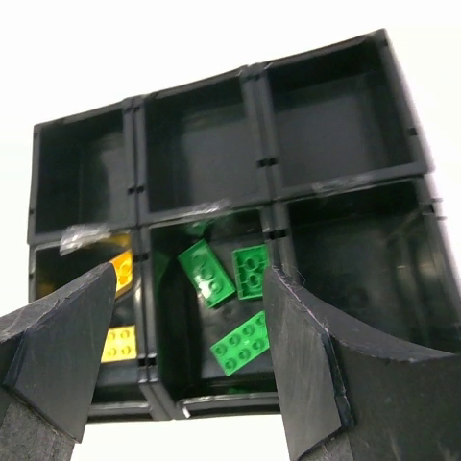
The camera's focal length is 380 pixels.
**Question:** What's the length of the vector from the small green brick at pixel (206, 274) to the green lego at pixel (252, 258)? Tell me briefly.
**Answer:** Looks like 5.0 cm.

**Question:** Exceeds 1.6 cm in width: the small green brick at pixel (206, 274)?
**Answer:** yes

**Question:** How long is it, the small green brick at pixel (206, 274)? Tell me briefly.
**Answer:** Somewhere around 6.2 cm.

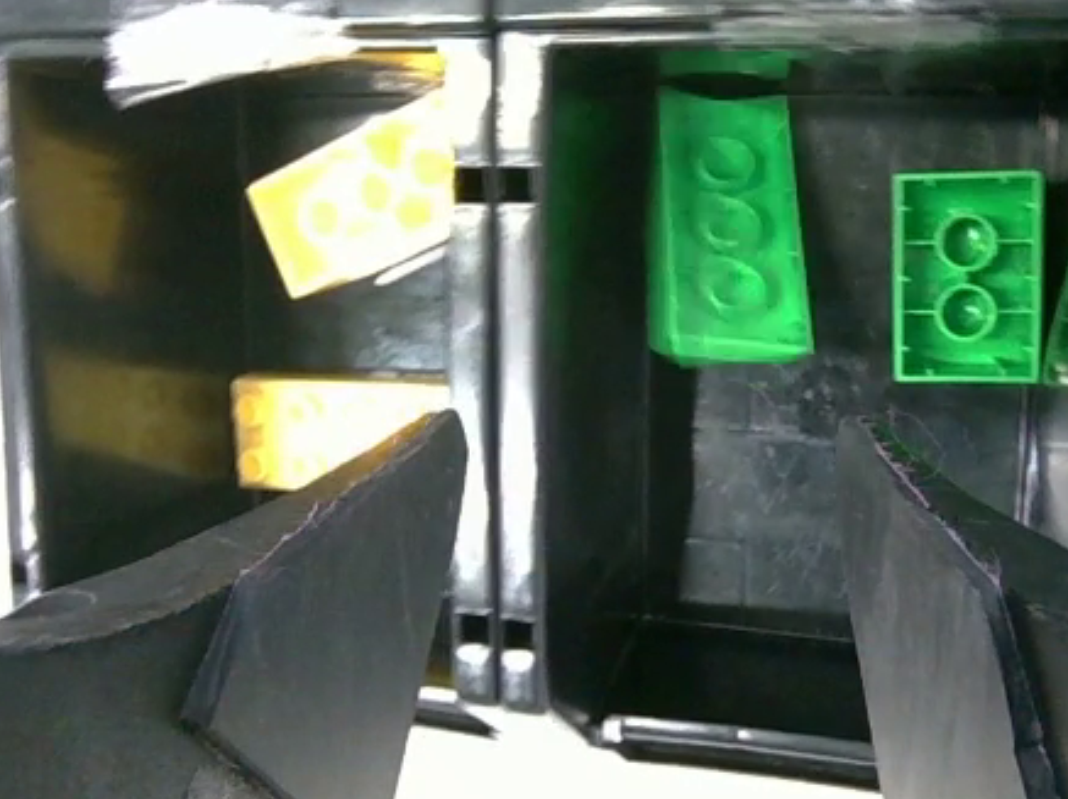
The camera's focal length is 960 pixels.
**Question:** Exceeds 2 cm in width: the green lego at pixel (966, 228)?
**Answer:** yes

**Question:** How long is it, the green lego at pixel (966, 228)? Tell me briefly.
**Answer:** Somewhere around 4.7 cm.

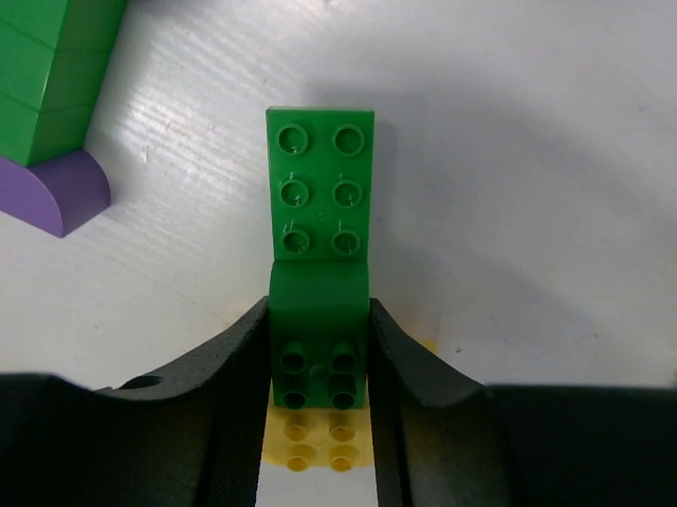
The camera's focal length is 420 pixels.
**Question:** Exceeds 4.6 cm in width: the green lego brick at pixel (321, 148)?
**Answer:** no

**Question:** How long is it, the green lego brick at pixel (321, 148)? Tell me briefly.
**Answer:** Somewhere around 4.6 cm.

